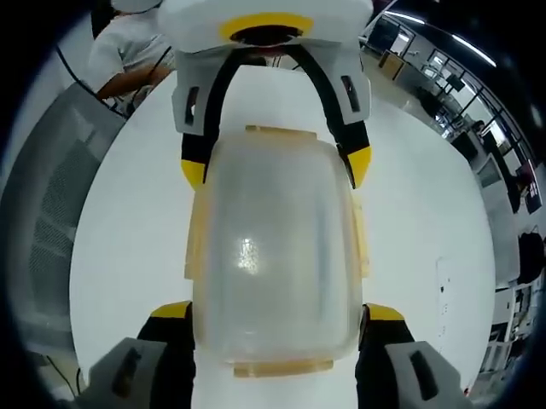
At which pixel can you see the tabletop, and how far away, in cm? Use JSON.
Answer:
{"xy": [128, 247], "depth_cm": 15.3}

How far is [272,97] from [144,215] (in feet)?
0.915

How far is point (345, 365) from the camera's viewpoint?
0.138 m

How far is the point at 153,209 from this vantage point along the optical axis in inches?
6.83

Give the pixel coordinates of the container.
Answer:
[273,256]

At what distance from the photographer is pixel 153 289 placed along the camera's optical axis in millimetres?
144

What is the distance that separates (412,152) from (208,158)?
40.1 centimetres

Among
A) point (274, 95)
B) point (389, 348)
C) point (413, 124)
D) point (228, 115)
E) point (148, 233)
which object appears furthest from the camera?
point (413, 124)

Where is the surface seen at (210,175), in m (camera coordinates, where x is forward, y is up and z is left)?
(0.134, 0.034, 0.051)

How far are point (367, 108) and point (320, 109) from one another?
0.743 feet

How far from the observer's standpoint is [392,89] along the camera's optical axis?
7.080 ft

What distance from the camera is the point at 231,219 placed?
0.121 m

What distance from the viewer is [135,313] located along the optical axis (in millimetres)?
129

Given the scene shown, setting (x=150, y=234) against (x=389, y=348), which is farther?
(x=150, y=234)

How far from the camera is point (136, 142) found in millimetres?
203

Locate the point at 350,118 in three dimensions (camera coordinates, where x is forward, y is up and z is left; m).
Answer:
(0.096, 0.064, -0.049)

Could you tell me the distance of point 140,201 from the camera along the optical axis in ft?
0.569

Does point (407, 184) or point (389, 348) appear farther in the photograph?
point (407, 184)

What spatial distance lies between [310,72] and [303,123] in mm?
179
